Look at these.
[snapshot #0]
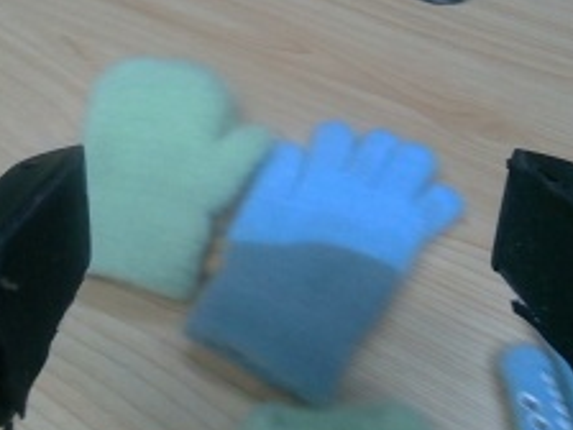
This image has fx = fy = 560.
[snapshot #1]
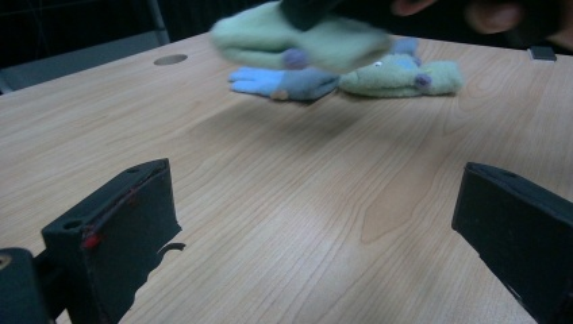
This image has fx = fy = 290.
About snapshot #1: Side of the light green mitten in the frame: right.
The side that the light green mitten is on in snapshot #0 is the left.
